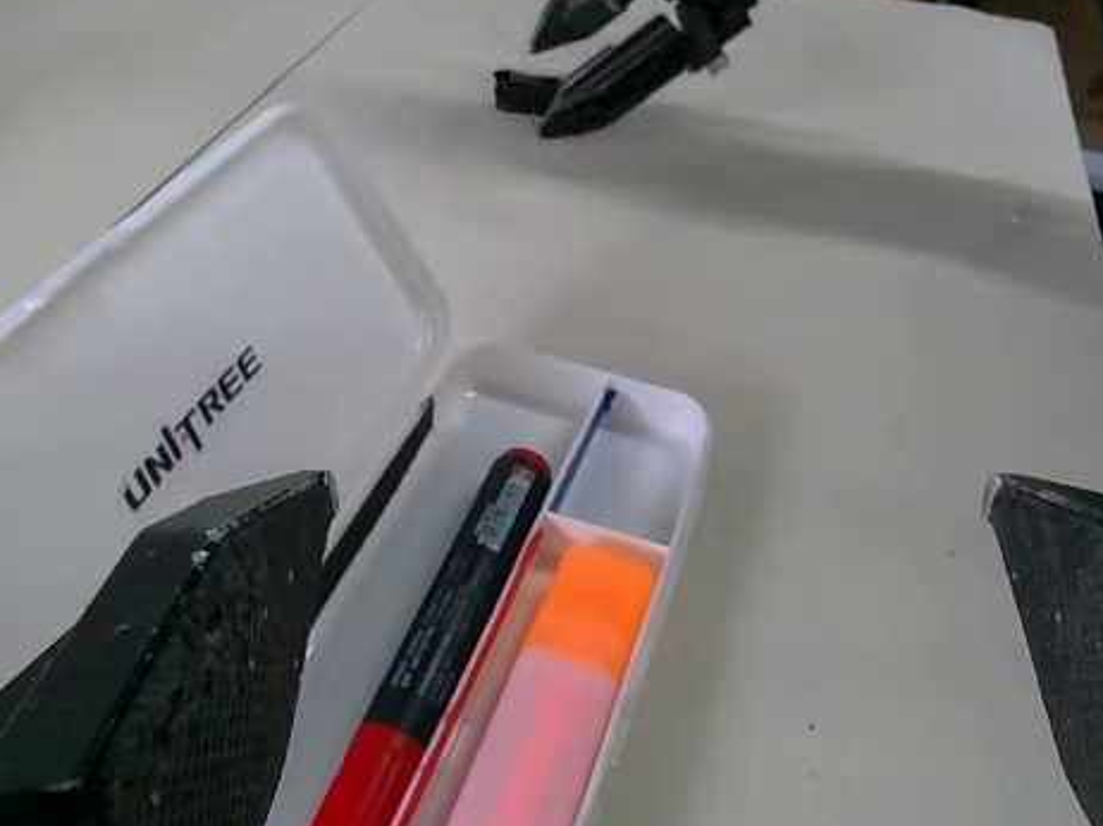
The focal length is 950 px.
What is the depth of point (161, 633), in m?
0.07
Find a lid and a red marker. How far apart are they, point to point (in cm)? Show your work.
Lid: pixel (247, 335), depth ~ 24.0 cm
Red marker: pixel (352, 820), depth ~ 19.9 cm
Difference across the image ~ 11.3 cm
Depth difference = 24.0 - 19.9 = 4.1 cm
Straight-line distance = sqrt(difference across the image**2 + depth difference**2) = sqrt(11.3**2 + 4.1**2) = 12.0 cm
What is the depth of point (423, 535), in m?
0.27
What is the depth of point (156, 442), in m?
0.21
